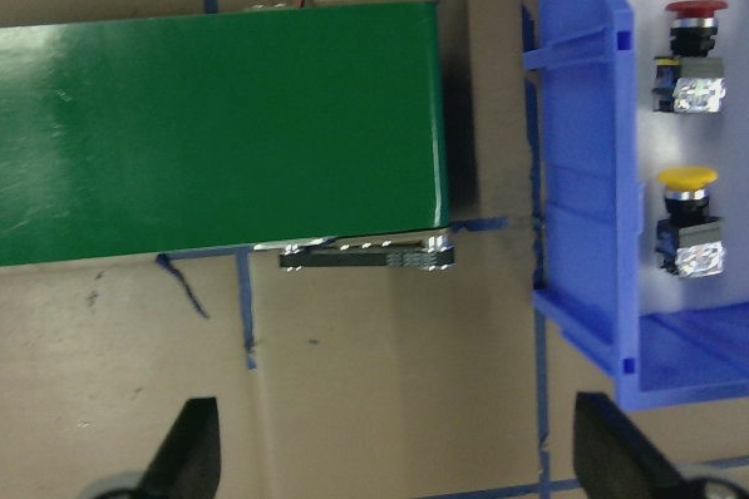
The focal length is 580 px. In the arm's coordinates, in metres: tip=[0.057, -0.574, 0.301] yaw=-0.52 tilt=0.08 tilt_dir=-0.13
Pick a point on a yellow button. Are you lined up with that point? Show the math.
Yellow button: pixel (683, 178)
Where the gripper would land: (341, 254)
Offset right in the image ≈ 0.246 m
Offset up in the image ≈ 0.045 m
Image right, in the arm's axes = (cos(yaw), sin(yaw)) = (cos(-0.52), sin(-0.52)) = (0.868, -0.497)
Image up, in the arm's axes = (-sin(yaw), cos(yaw)) = (0.497, 0.868)
Move = offset right * image right + offset up * image up = 0.246 * (0.868, -0.497) + 0.045 * (0.497, 0.868) = (0.236, -0.083) m
New position = tip + move = (0.057, -0.574) + (0.236, -0.083) = (0.293, -0.657) m
Distance to move = sqrt(0.236^2 + (-0.083)^2) = 0.250 m
Lined up (within 0.02 m)? 0.250 >= 0.02, so no
